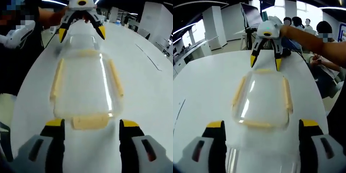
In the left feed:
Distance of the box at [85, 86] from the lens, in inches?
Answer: 6.8 inches
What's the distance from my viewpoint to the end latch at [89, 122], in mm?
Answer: 127 millimetres
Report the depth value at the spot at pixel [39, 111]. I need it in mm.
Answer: 135 millimetres
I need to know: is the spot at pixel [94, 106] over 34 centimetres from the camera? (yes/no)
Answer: no
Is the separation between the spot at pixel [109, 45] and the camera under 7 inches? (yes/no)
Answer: no
